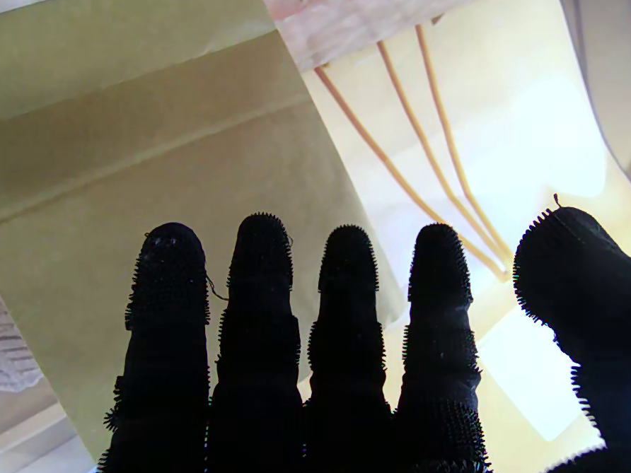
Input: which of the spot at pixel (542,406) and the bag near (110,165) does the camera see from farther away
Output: the spot at pixel (542,406)
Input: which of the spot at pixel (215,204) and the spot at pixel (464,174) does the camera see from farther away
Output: the spot at pixel (464,174)
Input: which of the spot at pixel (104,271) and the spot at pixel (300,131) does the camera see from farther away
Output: the spot at pixel (300,131)
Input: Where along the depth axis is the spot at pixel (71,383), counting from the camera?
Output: roughly 20.8 cm
